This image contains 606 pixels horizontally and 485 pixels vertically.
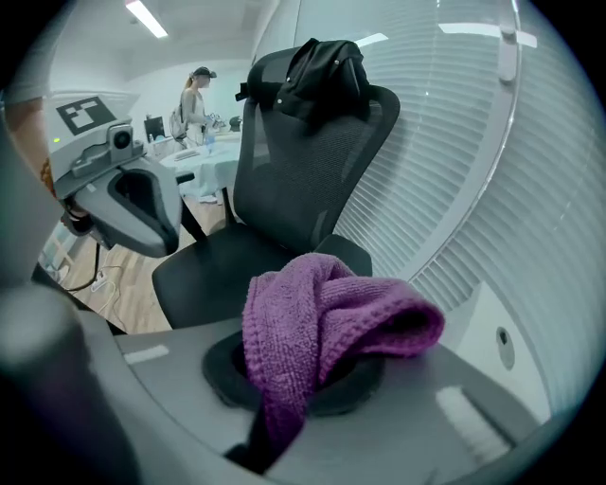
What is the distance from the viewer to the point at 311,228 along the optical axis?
1.430 feet

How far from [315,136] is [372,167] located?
195 mm

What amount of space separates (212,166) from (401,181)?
0.768m

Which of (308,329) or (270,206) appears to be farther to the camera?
(270,206)

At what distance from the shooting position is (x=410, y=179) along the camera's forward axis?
291mm

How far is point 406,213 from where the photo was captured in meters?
0.321

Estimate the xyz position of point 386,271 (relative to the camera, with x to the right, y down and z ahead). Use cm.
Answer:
(27.4, 10.6, 40.7)

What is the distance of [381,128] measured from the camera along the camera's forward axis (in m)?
0.260

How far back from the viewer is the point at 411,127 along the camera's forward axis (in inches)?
9.59

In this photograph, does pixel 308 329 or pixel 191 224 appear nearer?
pixel 308 329

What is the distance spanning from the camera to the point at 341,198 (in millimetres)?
355

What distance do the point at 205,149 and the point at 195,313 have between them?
814 millimetres

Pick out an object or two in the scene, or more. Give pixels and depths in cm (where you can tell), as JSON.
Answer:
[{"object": "dark jacket", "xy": [322, 67]}, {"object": "cloth", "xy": [322, 312], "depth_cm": 6.8}, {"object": "person", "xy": [194, 99]}]

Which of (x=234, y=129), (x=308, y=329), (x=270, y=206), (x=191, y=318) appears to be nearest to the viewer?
(x=308, y=329)

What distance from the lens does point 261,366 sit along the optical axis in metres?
0.043

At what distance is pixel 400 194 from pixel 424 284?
0.798 ft

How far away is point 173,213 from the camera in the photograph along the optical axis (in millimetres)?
93

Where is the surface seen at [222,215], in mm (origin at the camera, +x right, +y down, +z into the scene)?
(-900, -257, 1523)
